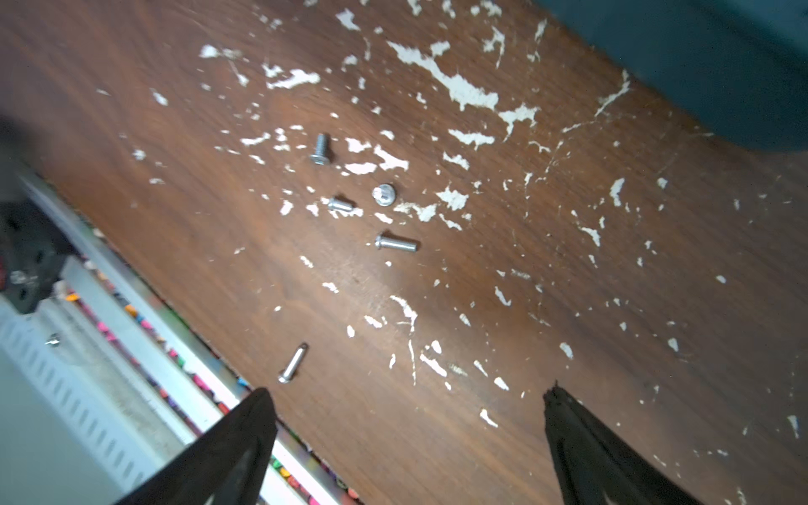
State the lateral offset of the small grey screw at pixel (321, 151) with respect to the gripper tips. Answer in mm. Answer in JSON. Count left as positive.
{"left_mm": 51}
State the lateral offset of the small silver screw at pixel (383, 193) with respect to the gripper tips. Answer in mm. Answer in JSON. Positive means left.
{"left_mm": 14}
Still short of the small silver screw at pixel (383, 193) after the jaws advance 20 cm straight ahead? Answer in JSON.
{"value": false}
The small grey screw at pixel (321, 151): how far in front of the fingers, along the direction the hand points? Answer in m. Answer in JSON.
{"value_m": 0.107}
